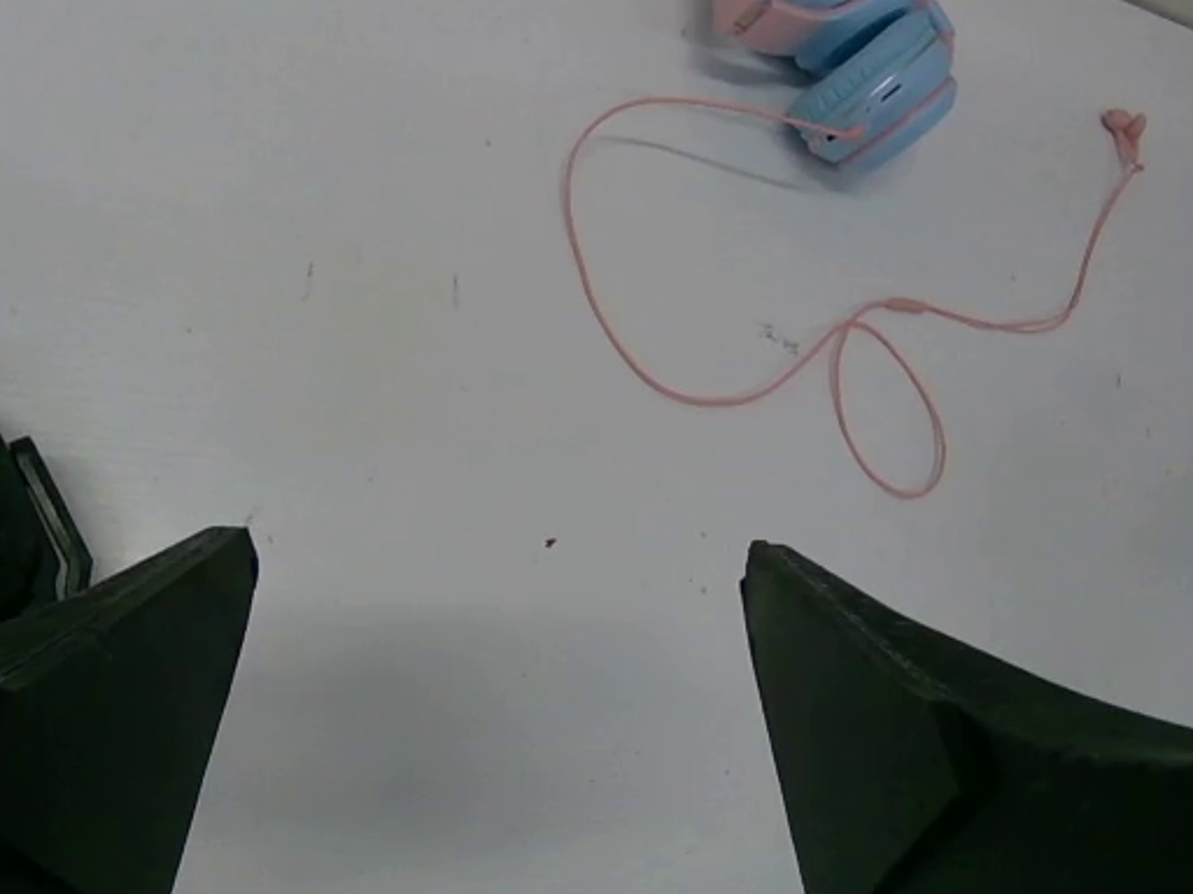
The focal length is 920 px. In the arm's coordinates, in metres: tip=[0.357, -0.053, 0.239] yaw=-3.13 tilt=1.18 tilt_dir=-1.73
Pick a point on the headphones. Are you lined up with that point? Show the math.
Headphones: at (842, 3)
Going straight down, the gripper lands at: (283, 636)
Offset right in the picture ≈ 0.237 m
Offset up in the picture ≈ 0.312 m
Picture right, in the arm's axes = (cos(yaw), sin(yaw)) = (cos(-3.13), sin(-3.13)) = (-1.000, -0.012)
Picture up, in the arm's axes = (-sin(yaw), cos(yaw)) = (0.012, -1.000)
Move = offset right · picture right + offset up · picture up = 0.237 · (-1.000, -0.012) + 0.312 · (0.012, -1.000) = (-0.233, -0.315) m
Target = tip + move = (0.357, -0.053) + (-0.233, -0.315) = (0.124, -0.368) m
Distance to move = √((-0.233)² + (-0.315)²) = 0.392 m
Lined up (within 0.02 m)? 0.392 ≥ 0.02, so no
